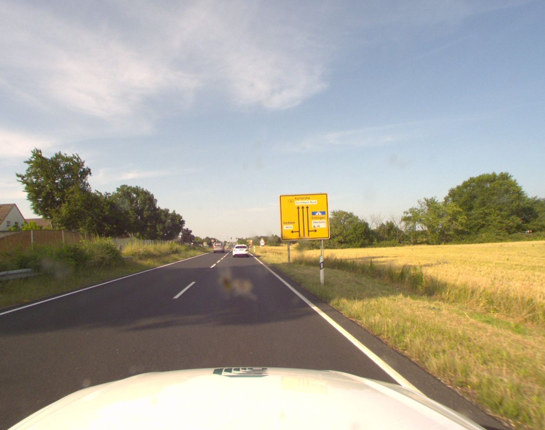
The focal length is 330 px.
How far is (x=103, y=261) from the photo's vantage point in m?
17.9

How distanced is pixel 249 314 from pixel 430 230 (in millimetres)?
69337

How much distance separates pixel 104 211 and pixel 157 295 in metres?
56.0

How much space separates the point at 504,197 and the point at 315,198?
2781 inches

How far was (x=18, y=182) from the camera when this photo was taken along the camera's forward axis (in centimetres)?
4391

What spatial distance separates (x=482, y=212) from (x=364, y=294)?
80.8 meters

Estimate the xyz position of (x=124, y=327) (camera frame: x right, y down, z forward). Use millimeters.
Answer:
(-2777, 2068, 5748)

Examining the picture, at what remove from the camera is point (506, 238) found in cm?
7177

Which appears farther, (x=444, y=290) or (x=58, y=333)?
(x=444, y=290)

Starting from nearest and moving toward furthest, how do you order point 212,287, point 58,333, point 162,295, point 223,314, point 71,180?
point 58,333 < point 223,314 < point 162,295 < point 212,287 < point 71,180

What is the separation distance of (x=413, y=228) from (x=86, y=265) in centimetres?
6968

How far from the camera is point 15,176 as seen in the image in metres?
43.5

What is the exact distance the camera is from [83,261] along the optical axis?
15.1 metres

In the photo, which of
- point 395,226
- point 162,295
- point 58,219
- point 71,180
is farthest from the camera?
point 395,226

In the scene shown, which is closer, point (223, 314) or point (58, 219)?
point (223, 314)

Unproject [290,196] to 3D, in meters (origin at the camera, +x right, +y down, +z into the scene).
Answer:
(1.09, -1.27, 24.34)

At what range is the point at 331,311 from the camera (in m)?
7.29

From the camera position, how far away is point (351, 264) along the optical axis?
815 inches

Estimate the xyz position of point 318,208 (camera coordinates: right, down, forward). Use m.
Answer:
(3.11, -0.40, 24.48)

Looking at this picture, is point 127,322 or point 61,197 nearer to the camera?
point 127,322

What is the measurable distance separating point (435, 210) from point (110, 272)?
222 feet

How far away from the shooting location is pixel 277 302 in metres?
8.40

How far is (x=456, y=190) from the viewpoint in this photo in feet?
282
